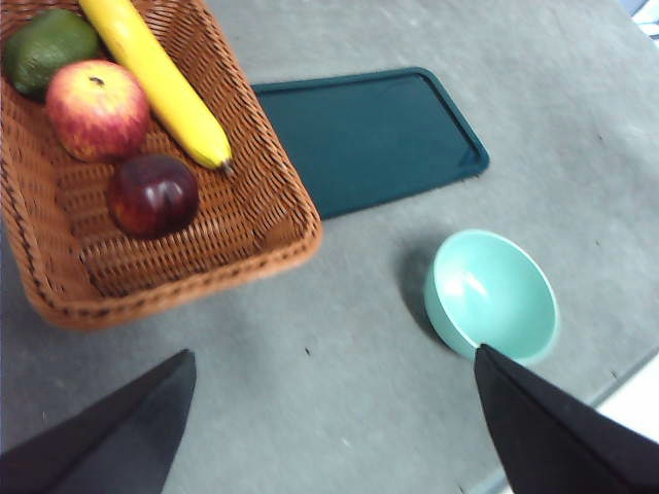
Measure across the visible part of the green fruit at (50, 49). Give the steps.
Real size ~ 7.4 cm
Edges: (10, 81), (85, 22)
Size in the image = sqrt((85 - 10)**2 + (81 - 22)**2) = 95 px
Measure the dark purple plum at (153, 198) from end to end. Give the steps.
Real size ~ 6.0 cm
Edges: (153, 154), (153, 239)
Size in the image = 239 - 154 = 85 px
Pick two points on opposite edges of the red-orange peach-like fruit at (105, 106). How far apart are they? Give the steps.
Real size ~ 6.8 cm
Edges: (54, 130), (142, 90)
Size in the image = sqrt((142 - 54)**2 + (130 - 90)**2) = 97 px
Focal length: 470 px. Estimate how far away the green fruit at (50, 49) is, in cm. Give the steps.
Distance from the camera = focal length * real size / size in the image = 470 * 7.4 / 95 = 36.6 cm
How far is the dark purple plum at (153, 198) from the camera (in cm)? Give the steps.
Distance from the camera = focal length * real size / size in the image = 470 * 6.0 / 85 = 33.2 cm
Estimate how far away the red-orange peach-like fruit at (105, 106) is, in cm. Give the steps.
Distance from the camera = focal length * real size / size in the image = 470 * 6.8 / 97 = 32.9 cm
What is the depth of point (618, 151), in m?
0.67
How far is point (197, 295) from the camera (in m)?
0.30
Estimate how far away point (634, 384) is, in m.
0.48
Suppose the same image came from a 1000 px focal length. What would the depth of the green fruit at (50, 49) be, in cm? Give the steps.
Distance from the camera = focal length * real size / size in the image = 1000 * 7.4 / 95 = 77.9 cm
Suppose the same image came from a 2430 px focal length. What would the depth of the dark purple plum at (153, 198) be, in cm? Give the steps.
Distance from the camera = focal length * real size / size in the image = 2430 * 6.0 / 85 = 171.5 cm
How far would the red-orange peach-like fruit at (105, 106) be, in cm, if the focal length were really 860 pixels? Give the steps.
Distance from the camera = focal length * real size / size in the image = 860 * 6.8 / 97 = 60.3 cm
